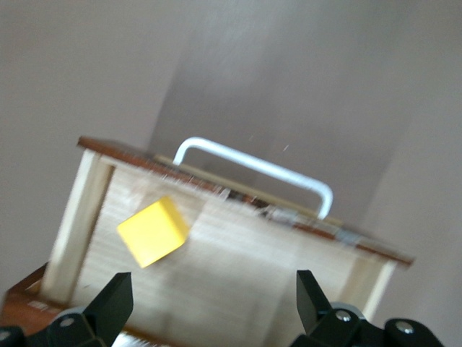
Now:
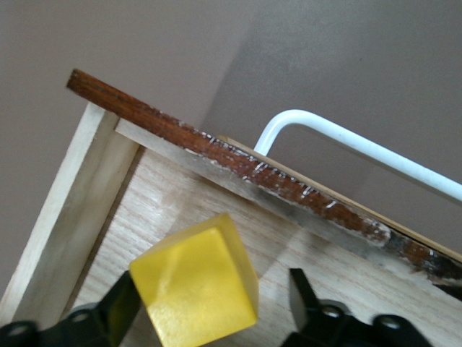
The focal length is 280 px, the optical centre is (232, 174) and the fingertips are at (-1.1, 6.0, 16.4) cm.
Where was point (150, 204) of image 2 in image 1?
[124, 195]
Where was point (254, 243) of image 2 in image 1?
[185, 210]
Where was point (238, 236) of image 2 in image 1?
[174, 208]
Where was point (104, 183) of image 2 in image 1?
[96, 187]
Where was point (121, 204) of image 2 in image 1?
[107, 197]
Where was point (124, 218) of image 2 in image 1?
[109, 205]
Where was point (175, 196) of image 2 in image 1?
[137, 189]
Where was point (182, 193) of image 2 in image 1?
[141, 187]
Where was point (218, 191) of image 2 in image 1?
[160, 185]
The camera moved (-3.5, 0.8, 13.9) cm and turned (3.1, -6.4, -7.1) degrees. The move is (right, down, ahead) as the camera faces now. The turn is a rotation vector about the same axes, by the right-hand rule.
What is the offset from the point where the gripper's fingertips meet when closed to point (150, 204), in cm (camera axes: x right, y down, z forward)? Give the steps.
Match in image 1: (124, 195)
Lens distortion: small
With the camera's turn undone = (124, 195) rotated by (-3.1, 6.4, 7.1) degrees = (156, 198)
Parallax in x = 156 - 150 = 6 px, too small to triangulate
Depth by eye ~ 17.7 cm
Right of the camera = (x - centre x) * depth / focal length = (150 - 232) * 17.7 / 280 = -5.2 cm
Down from the camera = (y - centre y) * depth / focal length = (204 - 174) * 17.7 / 280 = 1.9 cm
Offset = (right, down, depth) - fingertips = (-5.2, 1.9, 17.7) - (-1.1, 6.0, 16.4) = (-4.1, -4.1, 1.3) cm
Would the fingertips close on that exact spot? no
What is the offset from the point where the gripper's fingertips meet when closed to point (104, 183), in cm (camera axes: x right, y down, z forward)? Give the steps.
Match in image 1: (96, 187)
Lens distortion: small
With the camera's turn undone = (96, 187) rotated by (-3.1, 6.4, 7.1) degrees = (131, 187)
Parallax in x = 131 - 104 = 27 px
Pixels from centre = 131 - 232 = -101 px
Depth = (focal length * move right - pixels from centre * move ahead) / parallax = (280 * (-3.5) - (-101) * 13.9) / 27 = (-980 - (-1403.9)) / 27 = 423.9 / 27 = 15.7 cm
Right of the camera = (x - centre x) * depth / focal length = (104 - 232) * 15.7 / 280 = -7.2 cm
Down from the camera = (y - centre y) * depth / focal length = (183 - 174) * 15.7 / 280 = 0.5 cm
Offset = (right, down, depth) - fingertips = (-7.2, 0.5, 15.7) - (-1.1, 6.0, 16.4) = (-6.1, -5.5, -0.7) cm
Would the fingertips close on that exact spot? no
